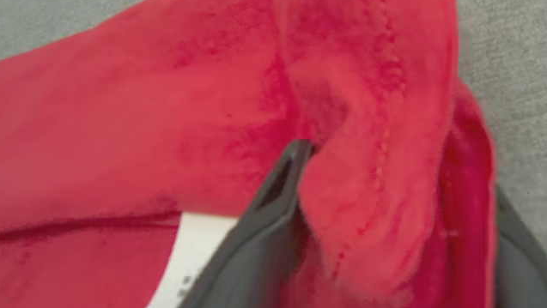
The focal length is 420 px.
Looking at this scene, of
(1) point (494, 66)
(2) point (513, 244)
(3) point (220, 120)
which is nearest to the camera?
(2) point (513, 244)

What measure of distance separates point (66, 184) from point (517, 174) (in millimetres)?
117

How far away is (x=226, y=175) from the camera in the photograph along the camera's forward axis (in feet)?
0.363

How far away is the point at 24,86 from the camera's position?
167 mm

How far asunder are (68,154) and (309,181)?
83 mm

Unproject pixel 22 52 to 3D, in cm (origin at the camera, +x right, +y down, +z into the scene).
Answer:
(-10.4, -4.3, 19.8)

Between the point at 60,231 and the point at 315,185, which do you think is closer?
the point at 315,185

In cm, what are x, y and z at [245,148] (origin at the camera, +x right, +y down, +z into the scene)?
(-0.7, -0.1, 11.3)

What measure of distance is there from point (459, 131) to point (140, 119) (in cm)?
9.1

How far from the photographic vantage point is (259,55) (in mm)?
125

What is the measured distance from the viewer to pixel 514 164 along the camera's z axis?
8.4 centimetres

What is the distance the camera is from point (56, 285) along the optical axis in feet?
0.400

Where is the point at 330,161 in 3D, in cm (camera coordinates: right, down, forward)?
(1.2, 0.2, 8.8)

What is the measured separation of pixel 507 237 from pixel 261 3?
91 millimetres

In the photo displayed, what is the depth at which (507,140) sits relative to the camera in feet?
0.285

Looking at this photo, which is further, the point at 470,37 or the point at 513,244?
the point at 470,37

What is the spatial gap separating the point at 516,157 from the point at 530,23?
0.129ft

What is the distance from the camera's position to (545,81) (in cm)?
8.9

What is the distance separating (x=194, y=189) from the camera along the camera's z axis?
0.367 ft

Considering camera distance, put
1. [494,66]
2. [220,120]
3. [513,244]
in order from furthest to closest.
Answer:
[220,120] > [494,66] > [513,244]

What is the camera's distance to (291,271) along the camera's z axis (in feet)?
0.296

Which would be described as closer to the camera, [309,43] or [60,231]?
[309,43]

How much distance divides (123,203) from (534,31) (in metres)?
0.115
